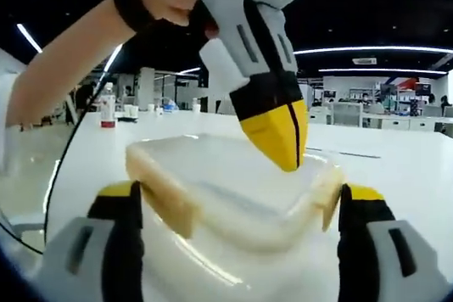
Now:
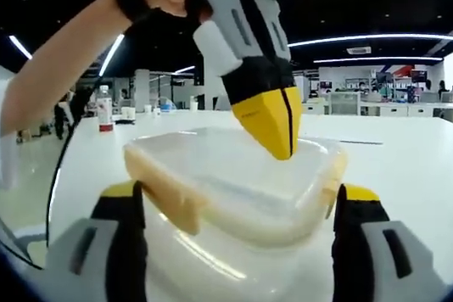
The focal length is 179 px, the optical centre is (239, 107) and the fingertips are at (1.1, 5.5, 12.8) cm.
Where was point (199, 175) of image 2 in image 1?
[197, 179]
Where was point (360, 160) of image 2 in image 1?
[358, 174]
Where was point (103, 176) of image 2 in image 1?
[102, 174]
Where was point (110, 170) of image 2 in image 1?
[110, 167]
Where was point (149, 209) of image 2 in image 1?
[147, 209]
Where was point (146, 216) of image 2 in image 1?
[143, 217]
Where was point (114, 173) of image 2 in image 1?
[113, 171]
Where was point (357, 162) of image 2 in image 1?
[354, 175]
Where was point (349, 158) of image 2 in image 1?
[346, 172]
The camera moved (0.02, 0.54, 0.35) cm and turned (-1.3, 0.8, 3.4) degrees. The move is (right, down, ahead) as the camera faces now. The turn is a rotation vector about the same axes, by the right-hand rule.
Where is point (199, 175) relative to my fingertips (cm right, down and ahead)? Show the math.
Match in image 1: (197, 179)
Lens distortion: small
Corrected for the turn = (197, 179) rotated by (1.3, -0.8, -3.4) degrees = (199, 177)
Shift in y = 177 - 175 = 2 px, too small to triangulate
Depth: about 11.2 cm
Right of the camera: about -2.7 cm
Down from the camera: about 4.5 cm
From the fingertips = (right, down, depth) - fingertips = (-2.7, 4.5, 11.2) - (1.1, 5.5, 12.8) = (-3.8, -1.0, -1.6) cm
If I closed now, would that point be between the fingertips? maybe
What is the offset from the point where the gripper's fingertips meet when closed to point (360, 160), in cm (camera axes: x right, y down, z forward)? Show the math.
Match in image 1: (358, 174)
Lens distortion: too large to triangulate
Depth: about 25.5 cm
Right of the camera: about 21.6 cm
Down from the camera: about 9.4 cm
From the fingertips = (right, down, depth) - fingertips = (21.6, 9.4, 25.5) - (1.1, 5.5, 12.8) = (20.5, 3.9, 12.7) cm
If I closed now, would that point be between the fingertips? no
